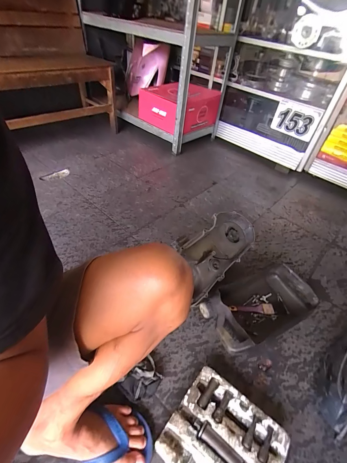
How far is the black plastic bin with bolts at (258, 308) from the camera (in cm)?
70.9
